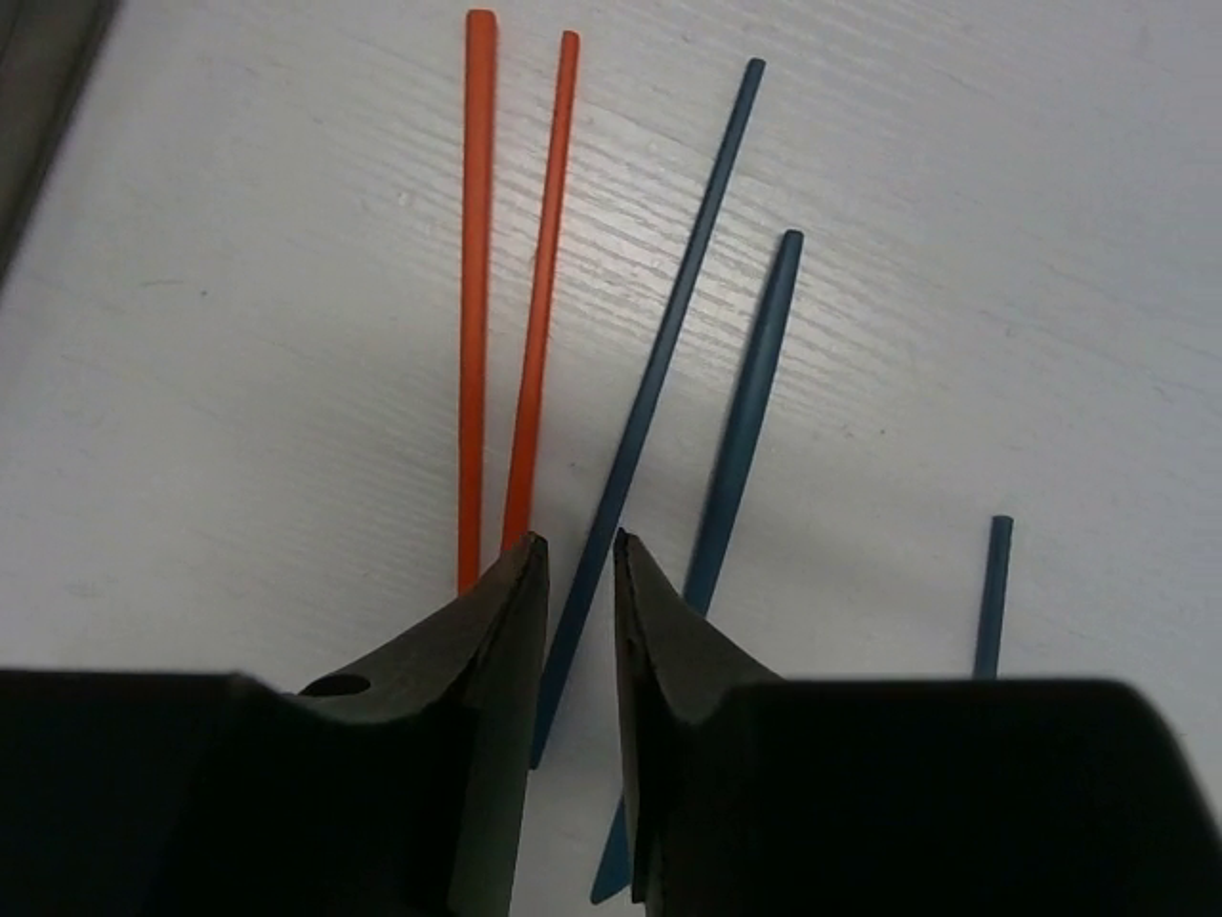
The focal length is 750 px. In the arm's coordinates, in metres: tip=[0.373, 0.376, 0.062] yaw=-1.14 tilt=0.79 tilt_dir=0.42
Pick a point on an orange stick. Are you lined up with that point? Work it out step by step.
Orange stick: at (520, 491)
Where the gripper would land if lowered straight down: (585, 516)
Offset right in the picture ≈ -0.017 m
Offset up in the picture ≈ 0.007 m
Picture right, in the arm's axes = (cos(yaw), sin(yaw)) = (cos(-1.14), sin(-1.14)) = (0.418, -0.909)
Picture up, in the arm's axes = (-sin(yaw), cos(yaw)) = (0.909, 0.418)
Move = offset right × picture right + offset up × picture up = -0.017 × (0.418, -0.909) + 0.007 × (0.909, 0.418) = (-0.001, 0.018) m
Goal = tip + move = (0.373, 0.376) + (-0.001, 0.018) = (0.372, 0.394) m
Distance to move = √((-0.001)² + 0.018²) = 0.018 m
Lined up (within 0.02 m)? 0.018 < 0.02, so yes
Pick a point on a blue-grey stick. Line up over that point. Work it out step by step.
Blue-grey stick: at (575, 612)
Where the gripper would land if lowered straight down: (585, 516)
Offset right in the picture ≈ -0.002 m
Offset up in the picture ≈ -0.026 m
Picture right, in the arm's axes = (cos(yaw), sin(yaw)) = (cos(-1.14), sin(-1.14)) = (0.418, -0.909)
Picture up, in the arm's axes = (-sin(yaw), cos(yaw)) = (0.909, 0.418)
Move = offset right × picture right + offset up × picture up = -0.002 × (0.418, -0.909) + (-0.026) × (0.909, 0.418) = (-0.024, -0.009) m
Goal = tip + move = (0.373, 0.376) + (-0.024, -0.009) = (0.349, 0.367) m
Distance to move = √((-0.024)² + (-0.009)²) = 0.026 m
Lined up to begin with (within 0.02 m)? 0.026 ≥ 0.02, so no
